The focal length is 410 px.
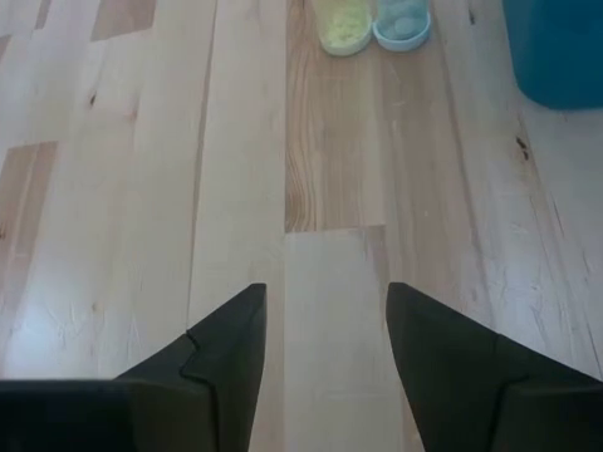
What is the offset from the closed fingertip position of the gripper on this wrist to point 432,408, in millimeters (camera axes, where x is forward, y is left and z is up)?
(-28, -18, -17)

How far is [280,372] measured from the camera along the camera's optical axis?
0.161m

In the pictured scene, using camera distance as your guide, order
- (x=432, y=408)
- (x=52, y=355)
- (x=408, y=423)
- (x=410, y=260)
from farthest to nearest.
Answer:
(x=52, y=355), (x=410, y=260), (x=408, y=423), (x=432, y=408)

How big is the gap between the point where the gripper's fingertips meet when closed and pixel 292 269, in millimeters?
67

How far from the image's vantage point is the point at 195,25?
246mm

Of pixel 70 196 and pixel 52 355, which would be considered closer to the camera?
pixel 52 355

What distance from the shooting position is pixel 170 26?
25.0 centimetres

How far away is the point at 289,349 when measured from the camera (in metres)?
0.163

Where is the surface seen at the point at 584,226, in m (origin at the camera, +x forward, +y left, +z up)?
(0.155, -0.106, 0.000)

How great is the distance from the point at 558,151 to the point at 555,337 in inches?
2.93

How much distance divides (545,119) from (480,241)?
61 mm

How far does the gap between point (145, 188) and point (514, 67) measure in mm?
184

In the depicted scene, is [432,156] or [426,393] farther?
[432,156]

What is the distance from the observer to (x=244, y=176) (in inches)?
7.80

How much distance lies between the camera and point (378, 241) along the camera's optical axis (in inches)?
6.74

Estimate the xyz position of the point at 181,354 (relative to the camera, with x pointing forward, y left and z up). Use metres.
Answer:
(0.066, 0.020, -0.021)

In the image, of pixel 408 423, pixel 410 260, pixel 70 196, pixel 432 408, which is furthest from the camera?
pixel 70 196

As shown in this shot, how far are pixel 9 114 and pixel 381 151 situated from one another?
237mm

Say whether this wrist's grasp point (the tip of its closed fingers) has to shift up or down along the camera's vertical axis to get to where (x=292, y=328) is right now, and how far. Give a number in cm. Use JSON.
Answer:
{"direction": "down", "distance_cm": 2.2}

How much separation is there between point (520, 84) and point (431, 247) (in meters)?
0.082

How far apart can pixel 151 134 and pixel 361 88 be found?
0.374ft

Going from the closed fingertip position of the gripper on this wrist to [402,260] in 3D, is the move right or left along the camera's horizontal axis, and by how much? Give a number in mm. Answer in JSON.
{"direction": "right", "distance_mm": 33}

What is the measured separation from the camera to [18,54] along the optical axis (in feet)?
0.911

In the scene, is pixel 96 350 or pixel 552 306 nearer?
pixel 552 306

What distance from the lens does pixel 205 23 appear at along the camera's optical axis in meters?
0.245

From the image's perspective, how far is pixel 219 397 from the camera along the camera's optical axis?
0.201 ft

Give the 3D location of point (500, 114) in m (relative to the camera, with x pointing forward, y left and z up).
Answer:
(0.179, -0.086, 0.048)
